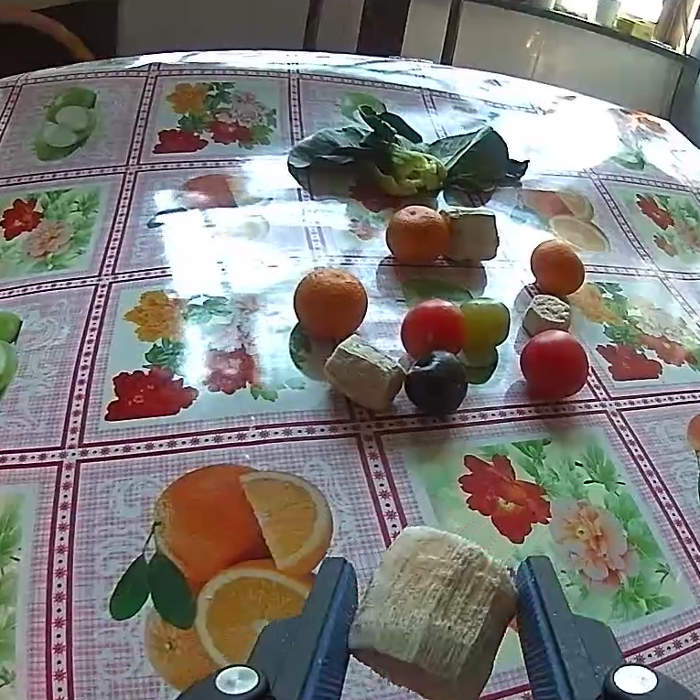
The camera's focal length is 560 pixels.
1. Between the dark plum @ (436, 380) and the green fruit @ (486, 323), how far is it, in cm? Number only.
5.2
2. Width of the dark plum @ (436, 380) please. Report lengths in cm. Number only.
2.6
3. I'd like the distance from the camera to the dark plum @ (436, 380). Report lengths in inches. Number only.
9.2
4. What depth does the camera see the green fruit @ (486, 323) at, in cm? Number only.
26.9
